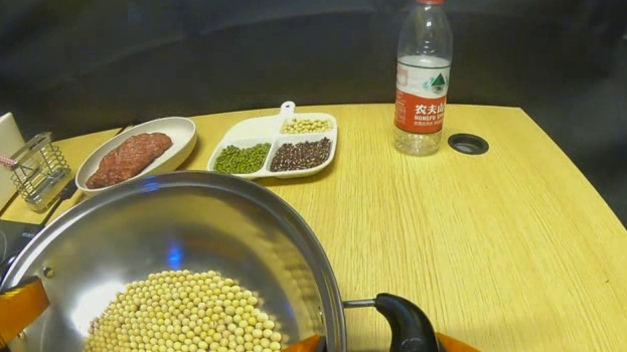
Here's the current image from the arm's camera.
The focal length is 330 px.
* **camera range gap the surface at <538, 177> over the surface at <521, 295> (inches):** 4.6
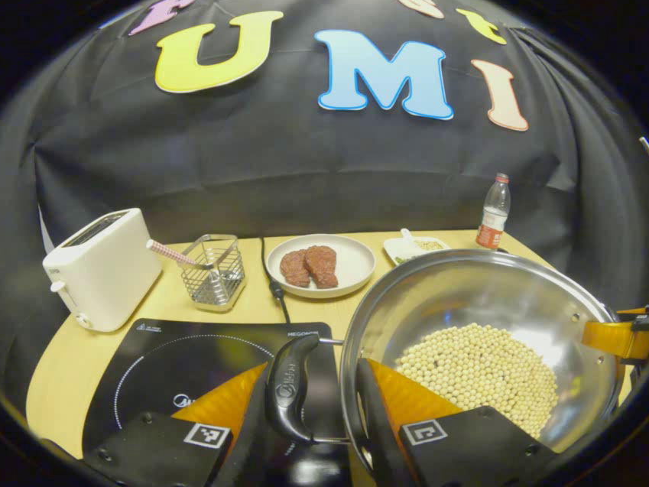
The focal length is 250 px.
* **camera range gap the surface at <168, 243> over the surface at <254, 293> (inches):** 6.6
